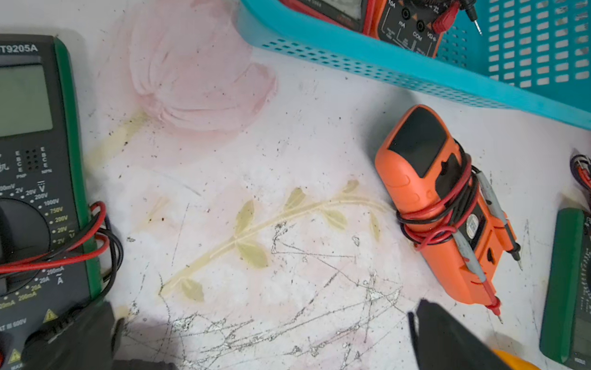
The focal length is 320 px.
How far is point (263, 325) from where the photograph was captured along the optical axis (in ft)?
0.835

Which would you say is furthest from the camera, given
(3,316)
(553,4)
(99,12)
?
(553,4)

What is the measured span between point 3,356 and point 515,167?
487 millimetres

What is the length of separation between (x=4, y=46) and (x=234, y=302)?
0.675 ft

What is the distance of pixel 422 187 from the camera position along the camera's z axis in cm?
26.7

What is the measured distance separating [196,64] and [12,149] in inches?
4.78

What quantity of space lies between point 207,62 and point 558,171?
47.2 centimetres

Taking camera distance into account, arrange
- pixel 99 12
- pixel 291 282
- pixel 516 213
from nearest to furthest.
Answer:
pixel 99 12 < pixel 291 282 < pixel 516 213

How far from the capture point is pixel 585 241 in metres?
0.430

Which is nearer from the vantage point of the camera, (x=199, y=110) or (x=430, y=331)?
(x=430, y=331)

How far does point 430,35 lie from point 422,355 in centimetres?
25.8

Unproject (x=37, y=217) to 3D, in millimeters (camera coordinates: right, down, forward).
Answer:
(-133, 16, 155)

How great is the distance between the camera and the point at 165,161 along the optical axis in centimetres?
21.4

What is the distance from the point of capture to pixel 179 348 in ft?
0.737

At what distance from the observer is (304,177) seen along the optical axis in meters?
0.268

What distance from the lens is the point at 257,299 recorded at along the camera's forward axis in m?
0.252

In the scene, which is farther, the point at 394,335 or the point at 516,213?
the point at 516,213

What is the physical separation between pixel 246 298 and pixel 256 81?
0.156m

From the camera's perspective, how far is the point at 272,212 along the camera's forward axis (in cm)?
25.5

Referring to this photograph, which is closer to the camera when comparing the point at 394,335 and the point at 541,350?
the point at 394,335

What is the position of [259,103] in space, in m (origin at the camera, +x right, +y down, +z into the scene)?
(-0.029, -0.061, 0.246)

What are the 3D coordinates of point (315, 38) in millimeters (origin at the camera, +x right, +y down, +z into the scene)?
(9, -66, 147)

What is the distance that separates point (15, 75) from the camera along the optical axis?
0.149 metres
